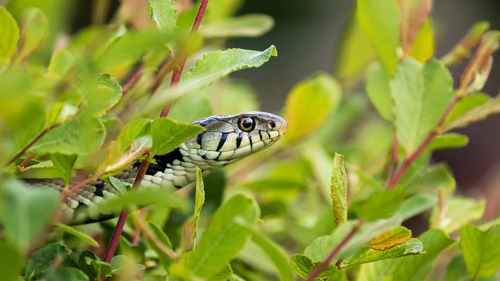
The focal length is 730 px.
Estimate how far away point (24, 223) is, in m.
0.169
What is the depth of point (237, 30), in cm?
30.8
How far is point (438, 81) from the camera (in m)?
0.260
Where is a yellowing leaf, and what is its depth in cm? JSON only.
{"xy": [339, 189], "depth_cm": 20.8}
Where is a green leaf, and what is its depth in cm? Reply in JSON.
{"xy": [224, 65], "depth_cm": 21.1}
